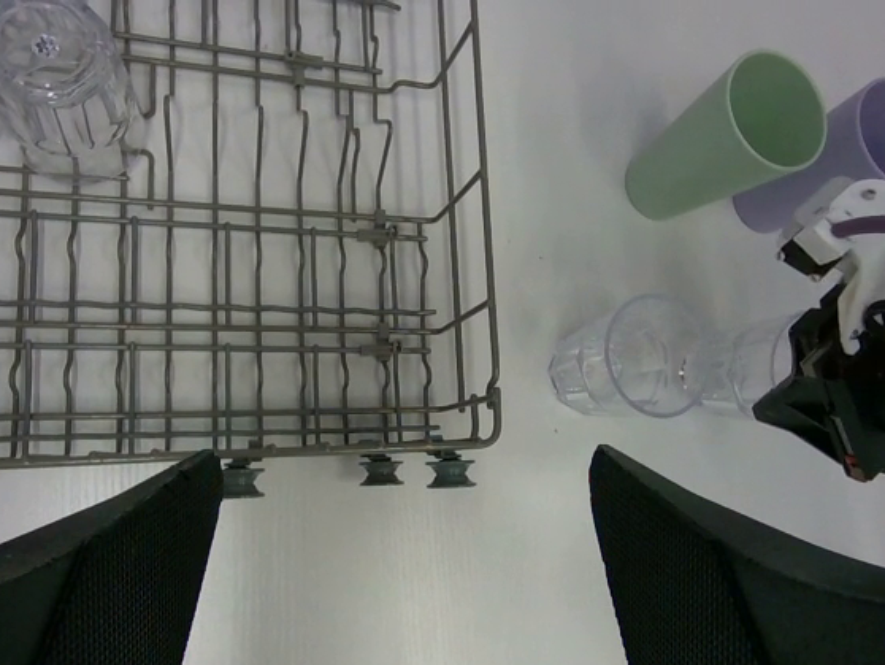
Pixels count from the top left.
Find the true width of the green cup at (755, 127). [centimeters] Use a full sentence. To grasp the green cup at (755, 127), the gripper must open about 7 centimeters.
What distance is there between the rack at (273, 292) and the green cup at (755, 127) (centimeters)? Use a full sentence. The distance from the rack at (273, 292) to the green cup at (755, 127) is 38 centimeters.
